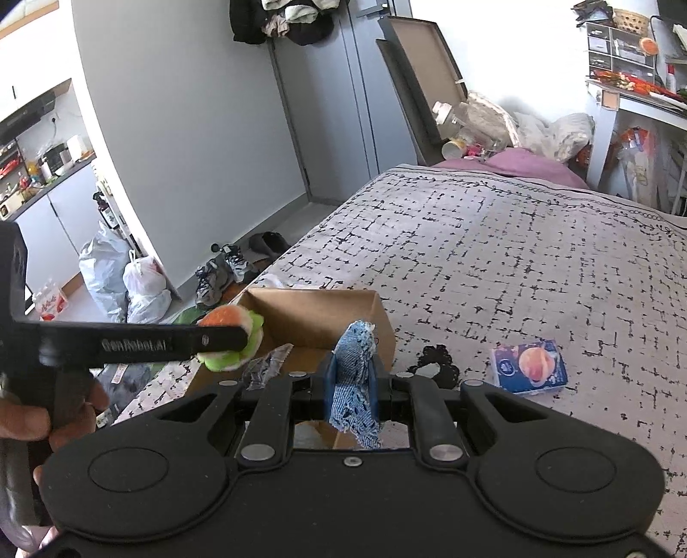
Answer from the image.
Camera distance of the checked bedspread at pixel (515, 257) (mm)? Format: JSON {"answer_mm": 427}
Which is more close to camera, the blue tissue pack at pixel (530, 365) or the blue denim cloth at pixel (356, 382)? Format: JSON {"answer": "blue denim cloth"}
How far apart are the checked bedspread at pixel (515, 257) and the blue tissue pack at pixel (530, 365) in real space, point to point (mm)? Format: JSON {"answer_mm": 210}
In this picture, how far from the camera is the burger toy at pixel (227, 316) (mm)? Format: JSON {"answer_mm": 214}
Looking at this photo, is point (130, 267) or point (363, 422) farther from where the picture was taken? Format: JSON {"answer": "point (130, 267)"}
